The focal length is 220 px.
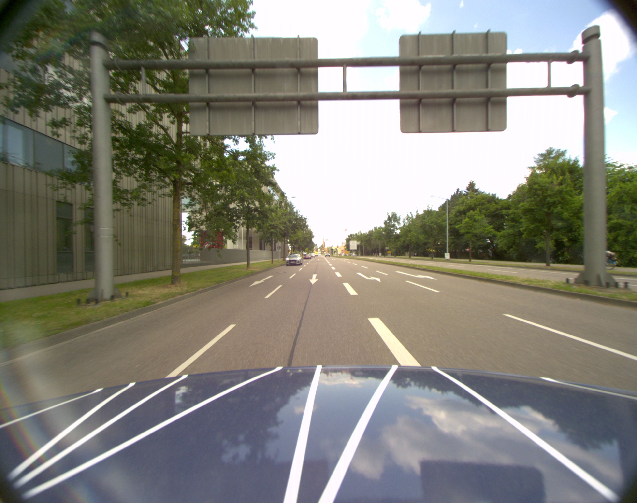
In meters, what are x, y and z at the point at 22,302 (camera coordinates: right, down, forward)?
(-10.17, 1.65, 7.65)

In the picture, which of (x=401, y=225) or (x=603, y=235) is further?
(x=401, y=225)

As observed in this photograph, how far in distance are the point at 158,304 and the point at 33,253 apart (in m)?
8.82

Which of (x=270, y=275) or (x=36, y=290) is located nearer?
(x=36, y=290)

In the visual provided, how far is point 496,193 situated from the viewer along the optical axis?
37.9 metres

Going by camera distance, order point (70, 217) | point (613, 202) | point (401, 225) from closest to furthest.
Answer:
point (70, 217), point (613, 202), point (401, 225)

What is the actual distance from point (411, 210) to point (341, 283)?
147 ft

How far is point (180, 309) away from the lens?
7162 millimetres

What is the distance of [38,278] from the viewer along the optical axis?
34.4ft

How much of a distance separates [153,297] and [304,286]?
605cm

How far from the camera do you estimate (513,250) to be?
32.6m

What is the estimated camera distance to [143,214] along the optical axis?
16688mm

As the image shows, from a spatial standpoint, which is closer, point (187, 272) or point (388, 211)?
point (187, 272)

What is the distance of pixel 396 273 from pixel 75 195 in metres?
19.1

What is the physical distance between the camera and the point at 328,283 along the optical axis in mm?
11585

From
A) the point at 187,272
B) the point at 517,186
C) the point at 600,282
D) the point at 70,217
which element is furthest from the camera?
the point at 517,186

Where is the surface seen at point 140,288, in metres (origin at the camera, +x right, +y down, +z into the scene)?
(-8.43, 1.62, 10.53)

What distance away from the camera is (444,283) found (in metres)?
10.3

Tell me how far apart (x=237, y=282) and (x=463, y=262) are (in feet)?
91.8

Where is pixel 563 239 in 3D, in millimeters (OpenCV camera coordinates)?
(25788, -1522, 23635)

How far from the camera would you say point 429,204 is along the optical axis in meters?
38.6

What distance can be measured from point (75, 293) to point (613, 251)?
3963 centimetres

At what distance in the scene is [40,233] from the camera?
34.5 ft
